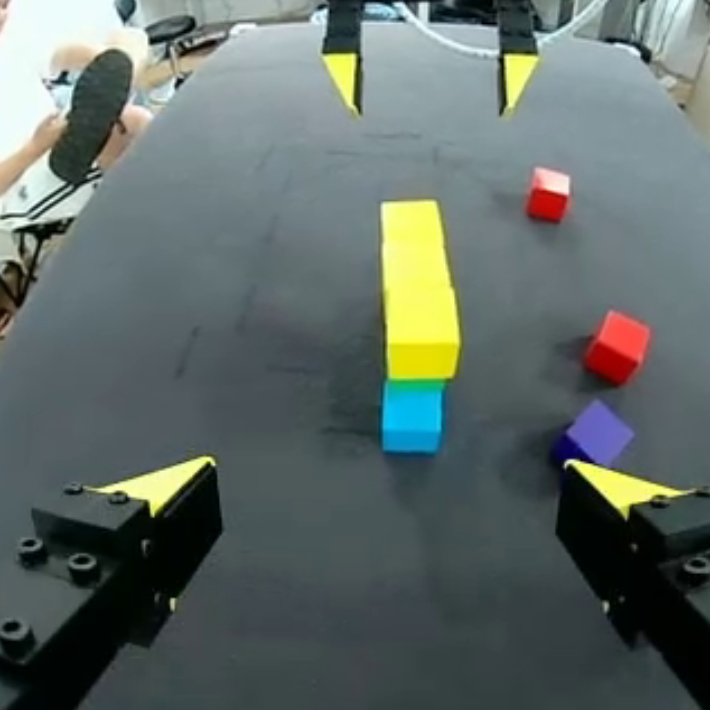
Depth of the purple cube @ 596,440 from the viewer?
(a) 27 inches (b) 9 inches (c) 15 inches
b
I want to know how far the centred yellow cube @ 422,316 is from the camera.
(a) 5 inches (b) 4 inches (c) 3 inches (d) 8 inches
d
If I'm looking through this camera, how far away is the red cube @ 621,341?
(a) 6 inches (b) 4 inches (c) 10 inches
c
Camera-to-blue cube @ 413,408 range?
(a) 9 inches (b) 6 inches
a
